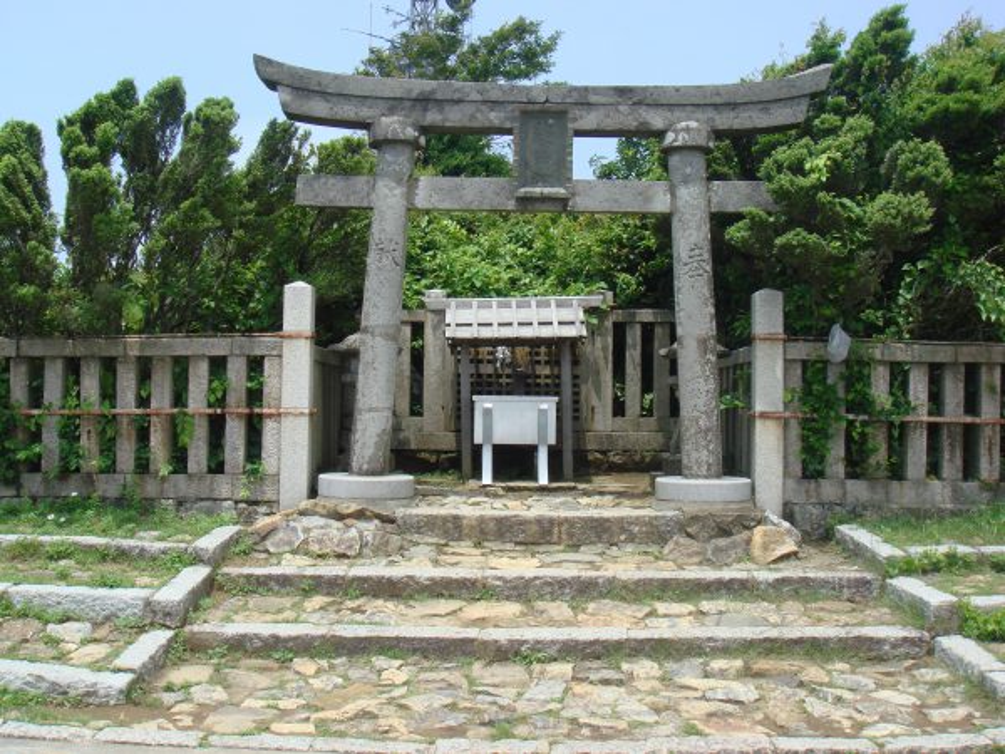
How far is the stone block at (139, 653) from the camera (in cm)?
566.0
